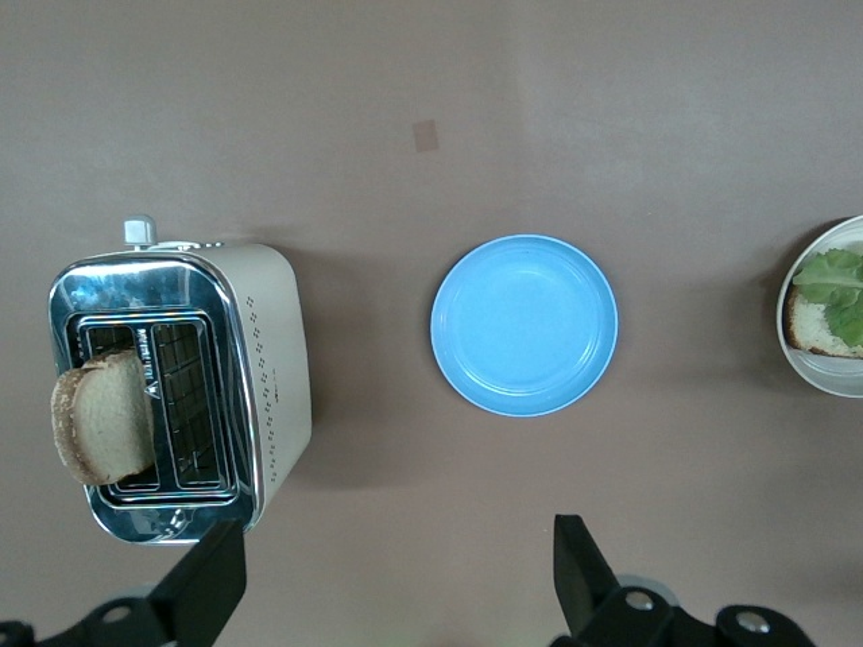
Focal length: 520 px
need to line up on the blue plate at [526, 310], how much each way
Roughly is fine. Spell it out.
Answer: eleven centimetres right, then five centimetres up
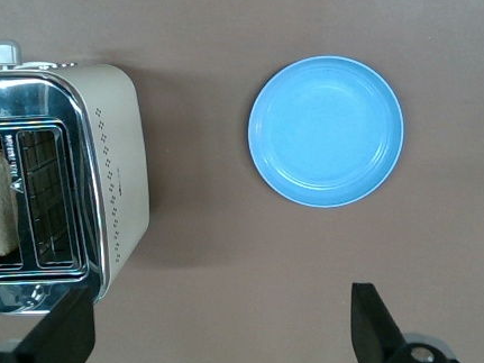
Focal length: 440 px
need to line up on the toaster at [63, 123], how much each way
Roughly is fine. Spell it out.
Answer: seventeen centimetres left, then five centimetres up
